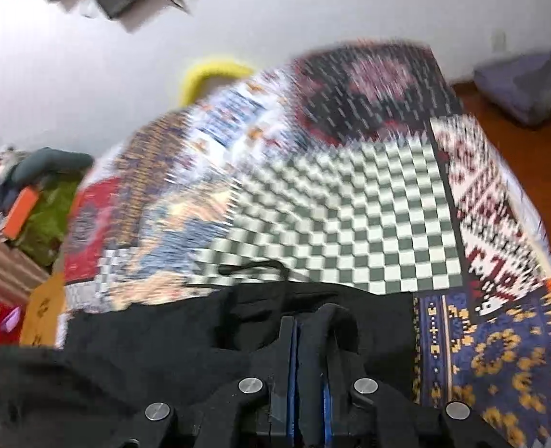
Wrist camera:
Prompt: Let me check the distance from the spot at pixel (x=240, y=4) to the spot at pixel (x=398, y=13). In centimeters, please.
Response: ~58.5 cm

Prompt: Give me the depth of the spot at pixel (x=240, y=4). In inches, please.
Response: Its depth is about 34.7 in.

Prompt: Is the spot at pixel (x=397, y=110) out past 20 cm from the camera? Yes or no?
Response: Yes

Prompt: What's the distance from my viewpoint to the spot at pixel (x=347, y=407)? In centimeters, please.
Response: It's 6.9 cm away.

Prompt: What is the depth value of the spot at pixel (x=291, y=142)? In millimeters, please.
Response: Its depth is about 409 mm.

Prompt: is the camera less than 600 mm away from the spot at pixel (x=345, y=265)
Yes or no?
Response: Yes

